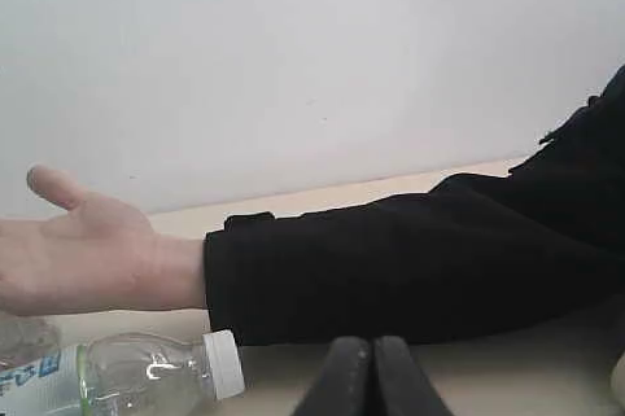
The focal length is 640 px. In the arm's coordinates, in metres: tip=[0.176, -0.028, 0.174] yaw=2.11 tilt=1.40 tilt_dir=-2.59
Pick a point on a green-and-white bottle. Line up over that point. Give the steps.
Green-and-white bottle: at (70, 407)
Spot straight below the gripper: below the picture
Offset right in the picture ≈ -0.172 m
Offset up in the picture ≈ 0.157 m
Picture right, in the arm's axes = (cos(yaw), sin(yaw)) = (cos(2.11), sin(2.11)) = (-0.513, 0.858)
Picture up, in the arm's axes = (-sin(yaw), cos(yaw)) = (-0.858, -0.513)
Move = offset right × picture right + offset up × picture up = -0.172 × (-0.513, 0.858) + 0.157 × (-0.858, -0.513) = (-0.046, -0.228) m
Goal = tip + move = (0.176, -0.028) + (-0.046, -0.228) = (0.130, -0.256) m
Length of the move = √((-0.046)² + (-0.228)²) = 0.233 m
Lined up before moving (within 0.02 m)? 0.233 ≥ 0.02, so no
